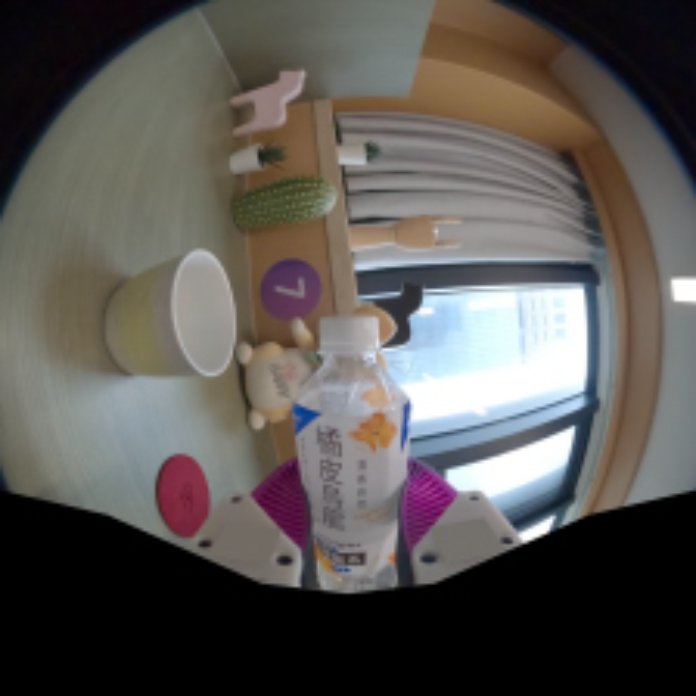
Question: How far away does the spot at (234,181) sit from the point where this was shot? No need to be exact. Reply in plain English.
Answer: From the viewpoint of this photo, the spot at (234,181) is 41 cm away.

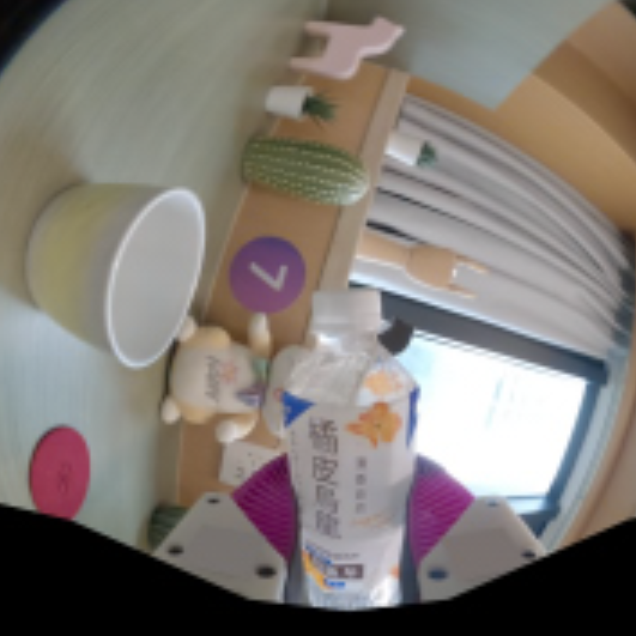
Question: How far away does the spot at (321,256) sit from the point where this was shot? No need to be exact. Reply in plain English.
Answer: From the viewpoint of this photo, the spot at (321,256) is 48 cm away.

